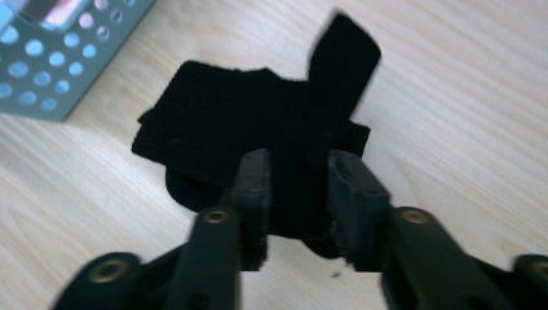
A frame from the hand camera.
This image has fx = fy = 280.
From where the picture was taken, the spot at pixel (62, 129) is about 21 cm away.
From the look of it, the spot at pixel (277, 96) is 17 cm from the camera.
In this image, the depth of the spot at pixel (35, 115) is roughly 18 cm.
